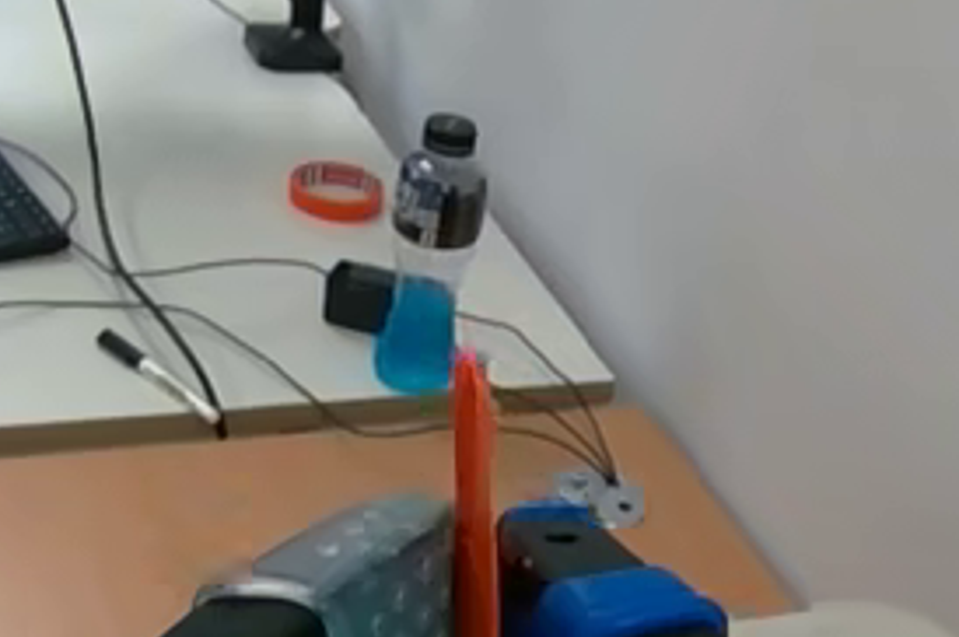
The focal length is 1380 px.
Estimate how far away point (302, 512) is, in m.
0.986
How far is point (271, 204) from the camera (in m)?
1.310
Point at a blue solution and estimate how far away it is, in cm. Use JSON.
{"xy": [421, 320], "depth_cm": 110.1}
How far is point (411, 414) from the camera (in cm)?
111.0
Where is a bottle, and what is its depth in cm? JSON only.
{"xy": [442, 187], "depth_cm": 101.4}
